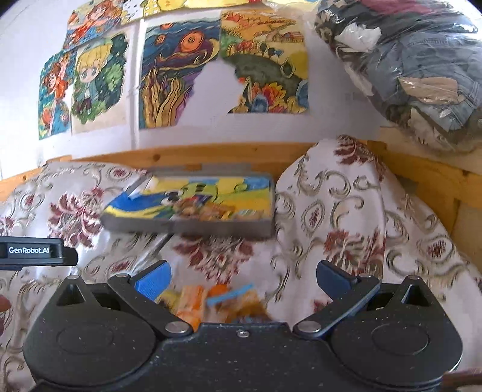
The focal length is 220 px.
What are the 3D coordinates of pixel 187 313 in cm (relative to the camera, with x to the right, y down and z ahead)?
(-7.1, 13.2, 25.2)

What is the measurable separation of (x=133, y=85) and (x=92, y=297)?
75.4 centimetres

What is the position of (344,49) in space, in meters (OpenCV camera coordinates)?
(0.232, -0.364, 0.386)

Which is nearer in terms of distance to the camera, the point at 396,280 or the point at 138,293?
the point at 138,293

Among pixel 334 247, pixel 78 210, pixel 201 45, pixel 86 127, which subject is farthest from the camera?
pixel 86 127

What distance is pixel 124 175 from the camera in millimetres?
533

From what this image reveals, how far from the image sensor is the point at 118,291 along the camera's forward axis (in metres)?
0.071

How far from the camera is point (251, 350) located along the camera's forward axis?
0.047 metres

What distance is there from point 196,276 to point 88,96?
2.482 feet

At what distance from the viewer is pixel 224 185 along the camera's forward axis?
591 millimetres

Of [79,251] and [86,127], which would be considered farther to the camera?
[86,127]

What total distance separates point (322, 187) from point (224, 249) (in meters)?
0.207

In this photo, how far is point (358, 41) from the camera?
1.068ft

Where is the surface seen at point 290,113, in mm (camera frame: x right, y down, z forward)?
(138, -281, 626)

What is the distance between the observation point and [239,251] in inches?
14.06

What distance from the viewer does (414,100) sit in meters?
0.289

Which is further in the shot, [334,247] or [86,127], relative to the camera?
[86,127]

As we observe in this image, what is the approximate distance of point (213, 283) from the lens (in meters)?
0.327

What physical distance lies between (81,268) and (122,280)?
0.379 meters

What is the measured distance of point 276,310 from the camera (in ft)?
0.915

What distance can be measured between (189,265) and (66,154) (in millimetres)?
748

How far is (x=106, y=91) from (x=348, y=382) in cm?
87.0

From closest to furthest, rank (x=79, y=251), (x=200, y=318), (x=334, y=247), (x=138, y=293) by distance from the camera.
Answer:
(x=138, y=293) → (x=200, y=318) → (x=334, y=247) → (x=79, y=251)
